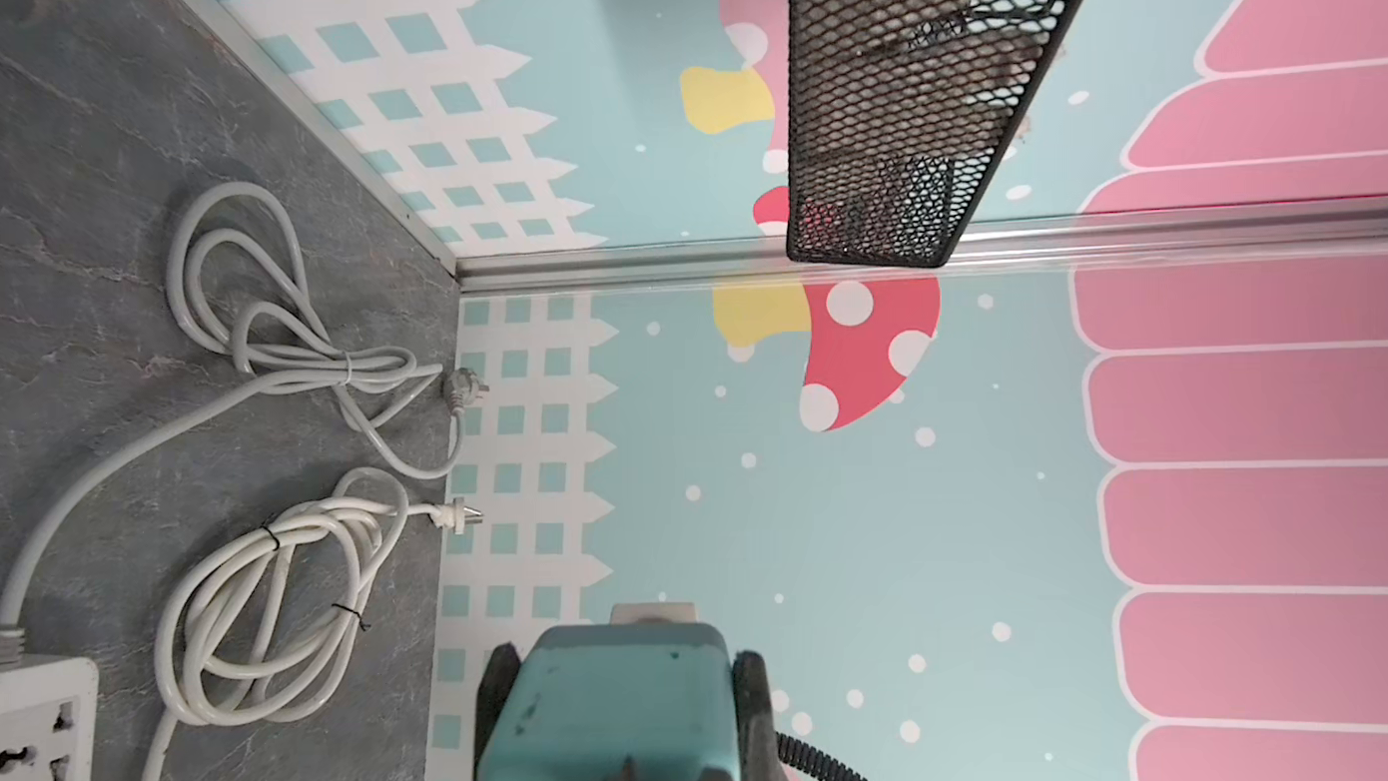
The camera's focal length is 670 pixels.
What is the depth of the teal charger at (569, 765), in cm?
10.6
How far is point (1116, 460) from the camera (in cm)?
62.5
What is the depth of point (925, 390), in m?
0.67
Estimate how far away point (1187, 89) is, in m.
0.50
